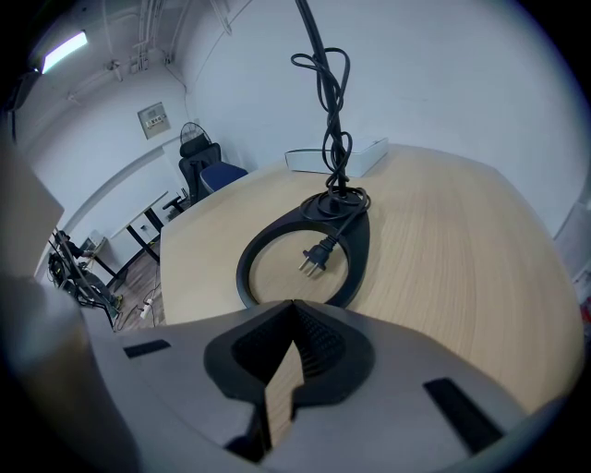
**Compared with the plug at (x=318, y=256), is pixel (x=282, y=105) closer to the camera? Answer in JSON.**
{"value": false}

